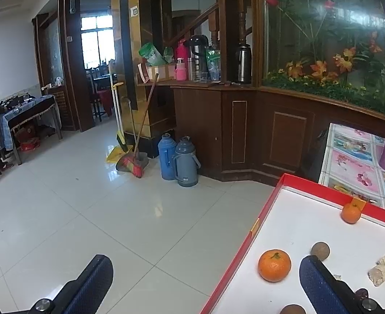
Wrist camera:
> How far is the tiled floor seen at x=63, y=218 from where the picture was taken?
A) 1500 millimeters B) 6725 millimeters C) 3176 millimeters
A
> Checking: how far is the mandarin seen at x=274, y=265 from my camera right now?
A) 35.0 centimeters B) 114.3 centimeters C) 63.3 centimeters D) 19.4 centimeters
D
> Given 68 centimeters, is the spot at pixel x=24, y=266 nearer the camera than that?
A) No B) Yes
A
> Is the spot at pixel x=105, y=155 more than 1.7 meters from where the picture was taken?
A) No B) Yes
B
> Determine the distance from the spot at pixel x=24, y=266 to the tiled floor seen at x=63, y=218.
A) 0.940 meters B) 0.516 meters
B
